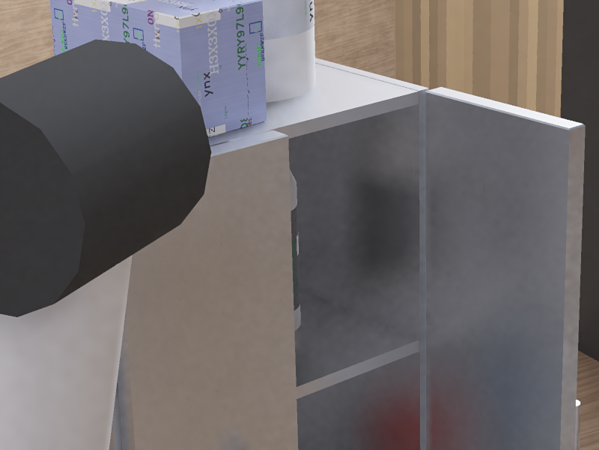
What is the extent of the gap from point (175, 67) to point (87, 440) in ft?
0.920

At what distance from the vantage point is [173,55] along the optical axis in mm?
938

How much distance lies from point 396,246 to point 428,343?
0.226 ft

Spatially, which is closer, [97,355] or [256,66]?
[97,355]

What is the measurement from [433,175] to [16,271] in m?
0.449

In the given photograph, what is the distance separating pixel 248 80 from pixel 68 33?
12.4 cm

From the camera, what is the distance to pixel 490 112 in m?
1.006

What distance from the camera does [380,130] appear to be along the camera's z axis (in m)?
1.084

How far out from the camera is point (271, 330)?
0.995 metres

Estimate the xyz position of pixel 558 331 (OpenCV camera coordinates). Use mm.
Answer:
(159, 65, 1006)

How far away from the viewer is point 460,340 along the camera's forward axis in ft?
3.541

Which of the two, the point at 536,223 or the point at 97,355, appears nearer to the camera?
the point at 97,355

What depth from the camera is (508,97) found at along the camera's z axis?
4629 mm

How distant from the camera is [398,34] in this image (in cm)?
483.4

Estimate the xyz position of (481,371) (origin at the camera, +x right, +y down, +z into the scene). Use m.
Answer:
(0.119, 0.096, 1.070)

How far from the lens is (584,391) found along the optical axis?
1827 millimetres

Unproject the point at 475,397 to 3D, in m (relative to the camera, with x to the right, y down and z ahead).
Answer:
(0.116, 0.114, 1.082)

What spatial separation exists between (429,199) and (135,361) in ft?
0.799

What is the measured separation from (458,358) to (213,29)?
28.9 centimetres

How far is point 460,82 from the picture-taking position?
4.730 metres
